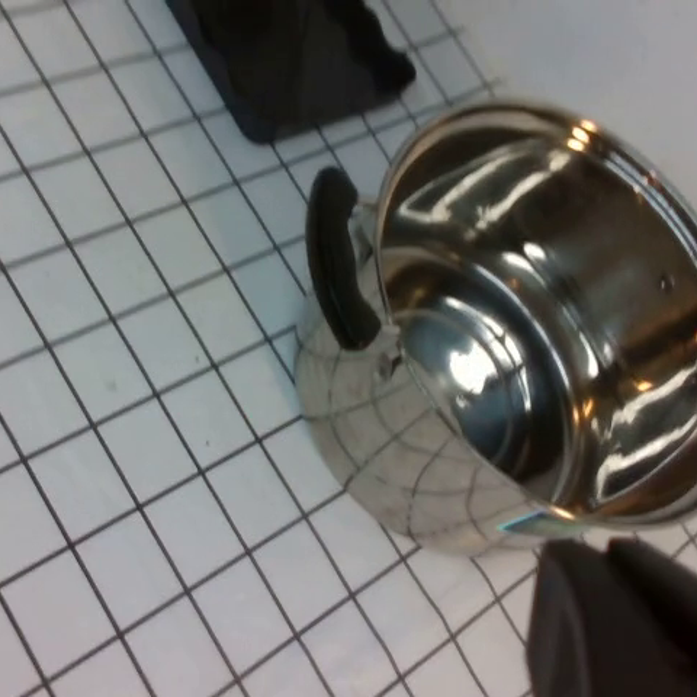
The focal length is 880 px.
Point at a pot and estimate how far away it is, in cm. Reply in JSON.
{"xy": [514, 333], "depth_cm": 51.8}
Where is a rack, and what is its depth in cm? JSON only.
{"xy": [296, 66], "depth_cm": 57.0}
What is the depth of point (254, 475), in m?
0.470
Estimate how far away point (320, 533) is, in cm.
47.2
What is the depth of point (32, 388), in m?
0.444
